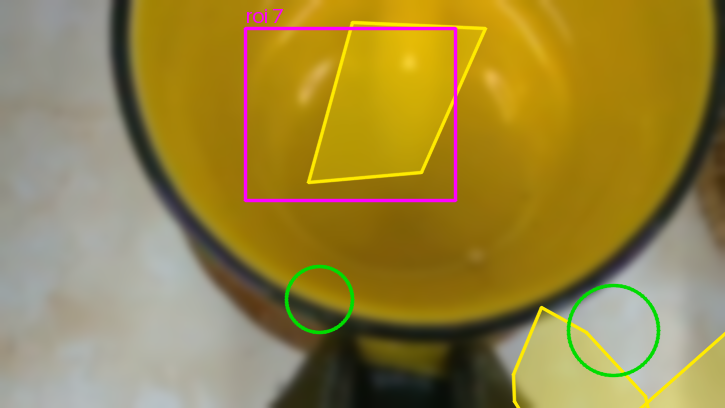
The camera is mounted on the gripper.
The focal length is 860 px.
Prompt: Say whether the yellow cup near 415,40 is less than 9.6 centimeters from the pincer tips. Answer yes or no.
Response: yes

